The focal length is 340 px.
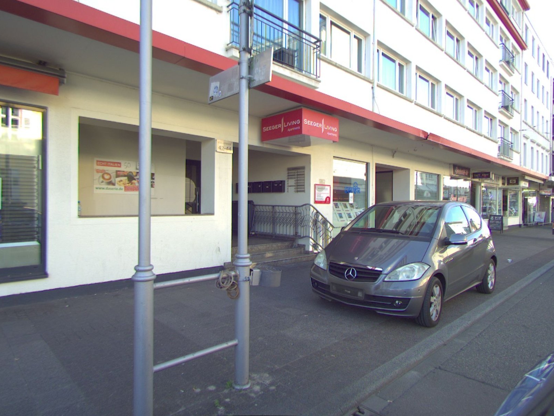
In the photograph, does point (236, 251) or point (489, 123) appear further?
point (489, 123)

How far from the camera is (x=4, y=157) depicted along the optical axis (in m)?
4.63

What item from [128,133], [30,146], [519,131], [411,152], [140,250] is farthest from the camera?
[519,131]

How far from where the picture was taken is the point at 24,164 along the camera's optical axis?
4.79m

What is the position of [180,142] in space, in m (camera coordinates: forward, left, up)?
(8.57, 2.44, 1.60)

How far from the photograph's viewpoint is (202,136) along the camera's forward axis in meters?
6.97

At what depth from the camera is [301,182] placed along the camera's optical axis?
9.32 meters

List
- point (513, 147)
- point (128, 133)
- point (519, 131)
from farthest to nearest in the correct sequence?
1. point (519, 131)
2. point (513, 147)
3. point (128, 133)

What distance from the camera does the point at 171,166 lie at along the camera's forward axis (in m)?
16.9

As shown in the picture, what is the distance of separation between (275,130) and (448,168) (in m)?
11.5

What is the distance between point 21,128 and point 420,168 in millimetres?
12955

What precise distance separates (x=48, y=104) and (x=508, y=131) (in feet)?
88.9

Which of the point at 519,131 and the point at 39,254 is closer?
the point at 39,254

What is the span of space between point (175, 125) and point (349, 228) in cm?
359

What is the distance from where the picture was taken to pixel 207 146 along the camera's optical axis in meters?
7.11

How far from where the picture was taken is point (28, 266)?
470 cm

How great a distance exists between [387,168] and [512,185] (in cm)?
1524

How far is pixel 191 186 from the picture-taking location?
8.92 meters

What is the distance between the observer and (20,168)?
4.77 m

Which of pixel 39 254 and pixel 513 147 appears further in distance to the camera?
pixel 513 147

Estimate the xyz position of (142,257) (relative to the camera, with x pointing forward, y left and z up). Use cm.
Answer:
(588, 235, -83)

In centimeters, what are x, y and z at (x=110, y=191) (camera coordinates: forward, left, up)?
(737, 365, 35)

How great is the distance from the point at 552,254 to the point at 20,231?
13983 mm
